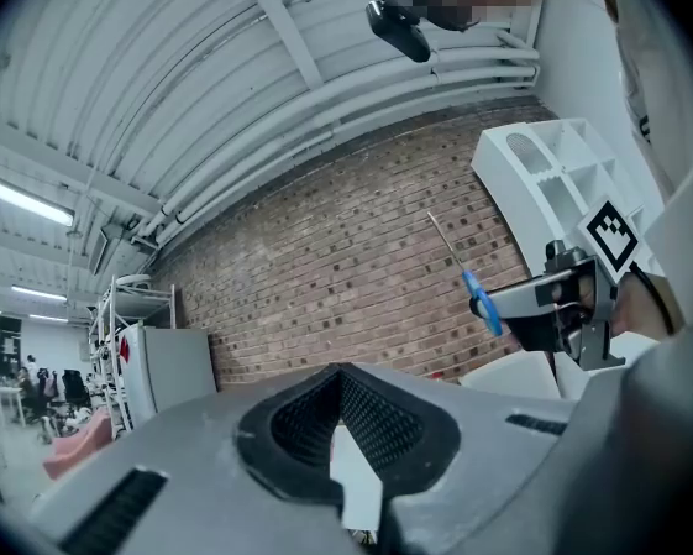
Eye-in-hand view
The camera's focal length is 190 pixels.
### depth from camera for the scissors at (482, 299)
16.9cm.

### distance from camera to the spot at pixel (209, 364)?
113.3cm.

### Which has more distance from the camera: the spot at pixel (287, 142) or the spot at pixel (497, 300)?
The spot at pixel (287, 142).

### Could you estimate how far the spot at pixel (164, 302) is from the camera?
137.1cm.

